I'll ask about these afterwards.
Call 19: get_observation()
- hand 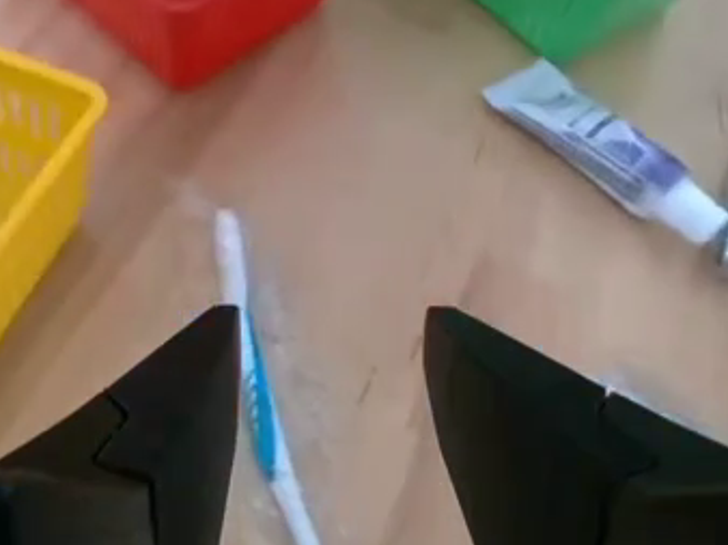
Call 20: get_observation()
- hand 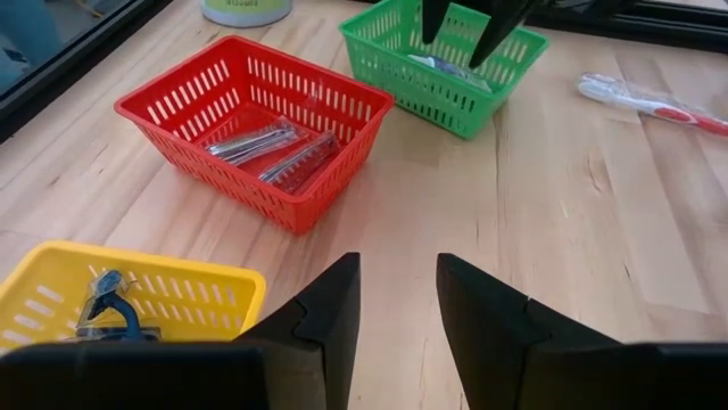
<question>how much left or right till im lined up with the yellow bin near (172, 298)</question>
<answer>10.9 centimeters to the left</answer>
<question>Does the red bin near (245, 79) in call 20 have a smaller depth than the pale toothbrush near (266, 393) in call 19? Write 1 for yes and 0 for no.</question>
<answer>0</answer>
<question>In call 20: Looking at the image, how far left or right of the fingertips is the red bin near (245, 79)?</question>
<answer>11.3 centimeters to the left</answer>
